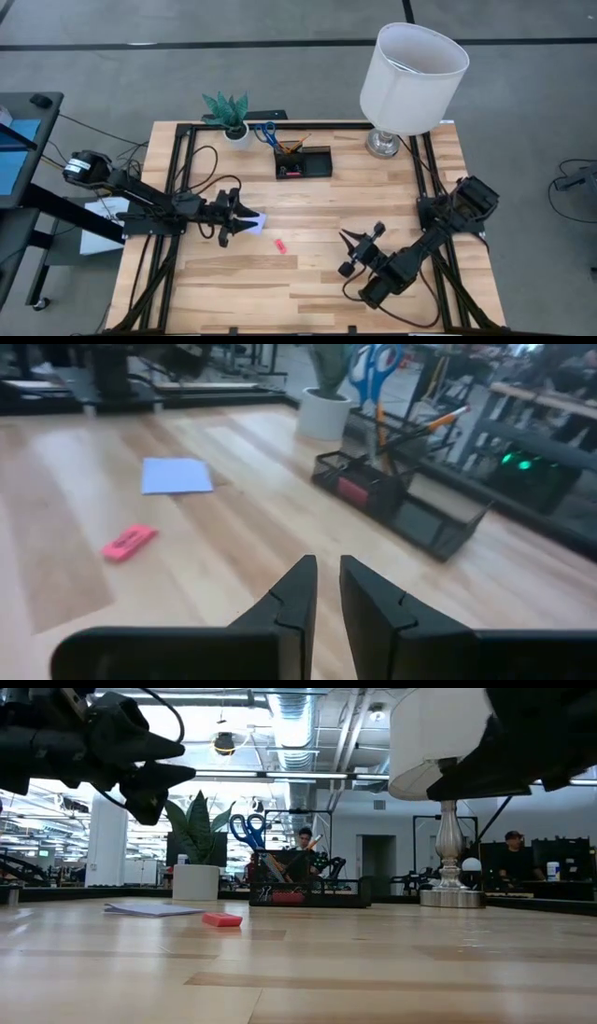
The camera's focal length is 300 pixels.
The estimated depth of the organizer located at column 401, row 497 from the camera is 0.42 metres.
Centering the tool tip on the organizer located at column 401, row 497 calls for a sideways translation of 0.13 metres right.
